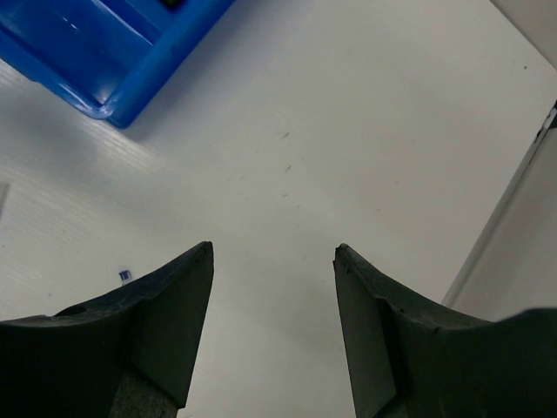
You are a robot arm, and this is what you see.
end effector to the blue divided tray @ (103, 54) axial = 233 millimeters
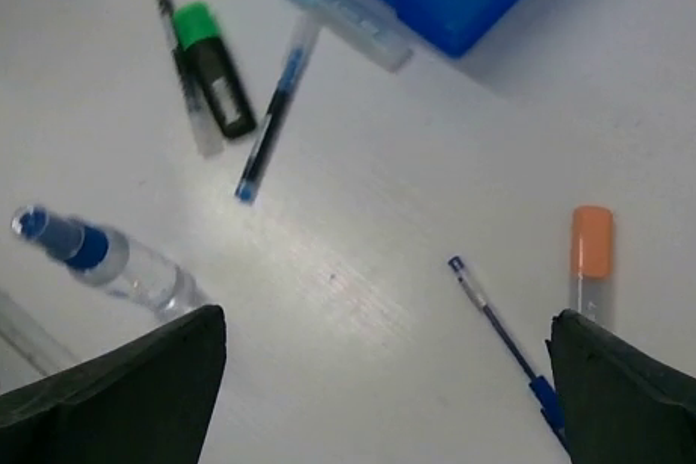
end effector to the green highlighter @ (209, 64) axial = 266 millimeters
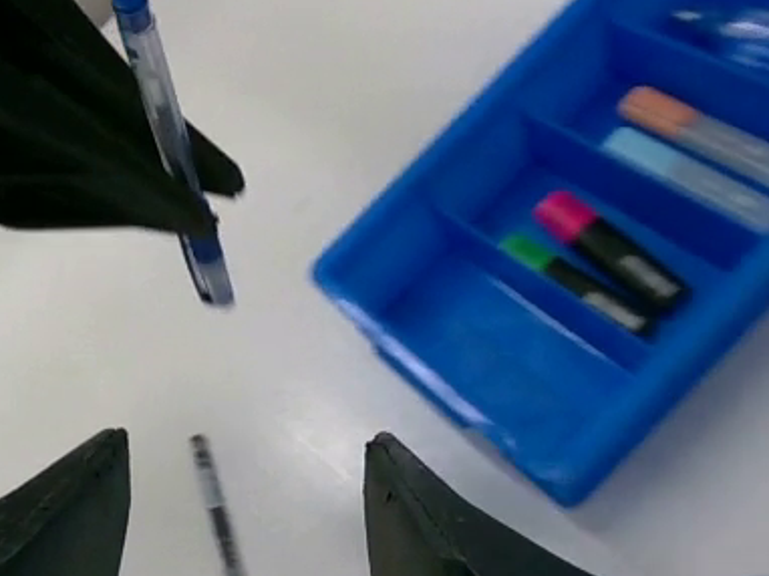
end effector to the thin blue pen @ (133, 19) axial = 88 millimeters
